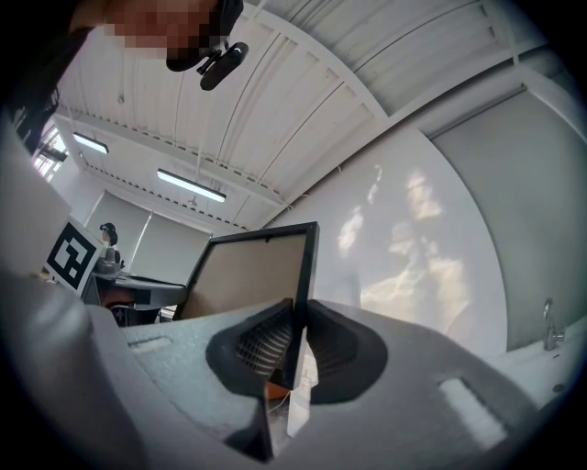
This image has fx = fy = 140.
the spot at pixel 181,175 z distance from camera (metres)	1.94
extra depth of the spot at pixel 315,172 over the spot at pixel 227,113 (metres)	0.64
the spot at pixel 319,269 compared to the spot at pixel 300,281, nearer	spot at pixel 300,281
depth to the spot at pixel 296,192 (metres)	2.08
